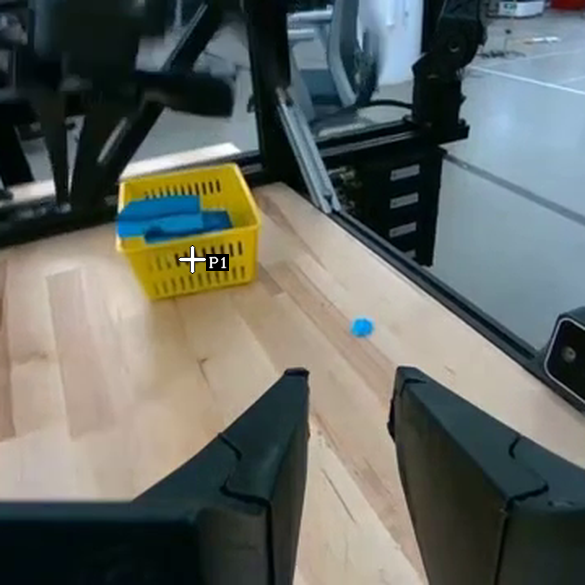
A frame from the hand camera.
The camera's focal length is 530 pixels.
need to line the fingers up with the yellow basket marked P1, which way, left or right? left
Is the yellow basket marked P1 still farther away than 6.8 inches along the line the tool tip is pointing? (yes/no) yes
